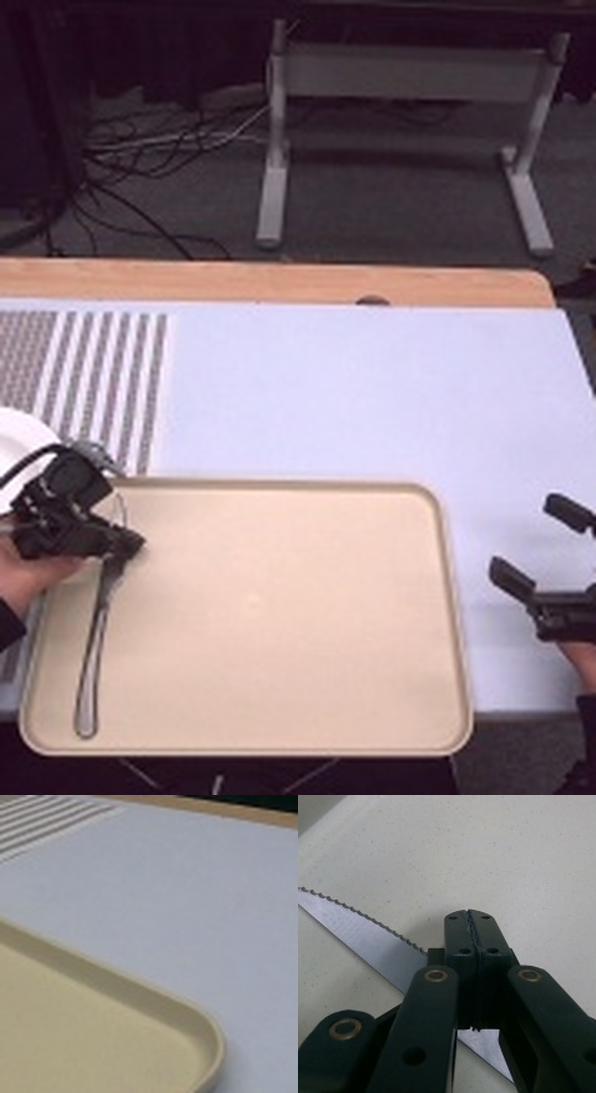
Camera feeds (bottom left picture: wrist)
Q1. Depth to the spot at 57,1007, please.
A1. 27.4 centimeters

Q2. How far apart, point to point, are the spot at 57,1007 and the spot at 113,875?
A2. 17.3 centimeters

Q3. Distance, the spot at 233,964 to the spot at 171,1017?
A3. 6.7 centimeters

Q4. depth of the spot at 105,1084
A4. 22.9 centimeters

Q5. The spot at 212,1045 and the spot at 108,1040: distance?
A5. 4.8 centimeters

Q6. In this picture, how far from the camera is the spot at 212,1045?
A6. 23.6 centimeters

Q7. Please report the distance between the lens and the spot at 113,875.
A7. 42.4 centimeters

Q8. Tell me by how much the spot at 233,964 is farther from the camera than the spot at 108,1040.
A8. 5.8 centimeters

